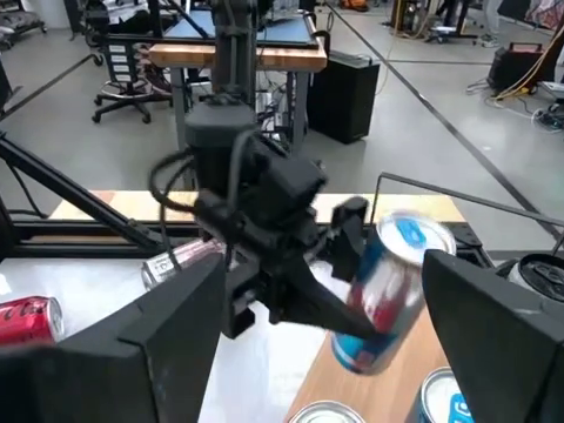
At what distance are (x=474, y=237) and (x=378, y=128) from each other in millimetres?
2766

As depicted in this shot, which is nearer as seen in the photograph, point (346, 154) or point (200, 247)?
point (200, 247)

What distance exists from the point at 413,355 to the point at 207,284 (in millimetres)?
389

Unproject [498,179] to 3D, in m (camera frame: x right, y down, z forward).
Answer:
(1.464, -0.218, 2.539)

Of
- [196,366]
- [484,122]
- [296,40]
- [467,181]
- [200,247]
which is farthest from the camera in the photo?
[484,122]

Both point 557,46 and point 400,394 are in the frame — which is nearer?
point 400,394

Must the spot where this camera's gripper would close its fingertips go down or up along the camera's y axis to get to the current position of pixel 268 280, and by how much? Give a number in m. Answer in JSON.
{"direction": "down", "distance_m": 0.033}

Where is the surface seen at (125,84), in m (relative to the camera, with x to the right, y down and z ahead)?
(-0.760, -0.618, 1.845)

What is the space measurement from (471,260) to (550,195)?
2.298 meters

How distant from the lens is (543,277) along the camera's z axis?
295 millimetres

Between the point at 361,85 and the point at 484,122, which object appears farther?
the point at 484,122

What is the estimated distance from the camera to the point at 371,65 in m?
2.717

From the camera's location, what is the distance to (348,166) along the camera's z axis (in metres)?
2.642

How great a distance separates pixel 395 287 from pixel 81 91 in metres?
4.265

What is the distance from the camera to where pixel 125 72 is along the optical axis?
1.805 metres

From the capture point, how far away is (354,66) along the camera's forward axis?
2.673 meters

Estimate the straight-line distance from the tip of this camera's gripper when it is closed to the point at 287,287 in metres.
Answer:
0.181

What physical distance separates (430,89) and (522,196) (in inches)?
86.12

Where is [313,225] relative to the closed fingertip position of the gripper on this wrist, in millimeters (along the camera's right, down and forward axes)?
(15, -7, 216)

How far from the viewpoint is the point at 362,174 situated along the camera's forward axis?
8.409 ft

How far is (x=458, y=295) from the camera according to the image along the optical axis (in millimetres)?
90

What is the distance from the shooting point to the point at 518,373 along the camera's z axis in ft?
0.232

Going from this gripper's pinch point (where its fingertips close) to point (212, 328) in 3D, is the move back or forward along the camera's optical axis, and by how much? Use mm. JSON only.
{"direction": "back", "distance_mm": 21}

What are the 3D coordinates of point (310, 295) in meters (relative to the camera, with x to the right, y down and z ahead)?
(0.021, 0.062, 0.279)

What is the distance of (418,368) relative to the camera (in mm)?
399

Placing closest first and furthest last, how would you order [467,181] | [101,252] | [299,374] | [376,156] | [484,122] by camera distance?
[299,374] → [101,252] → [467,181] → [376,156] → [484,122]

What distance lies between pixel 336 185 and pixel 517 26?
15.604 feet
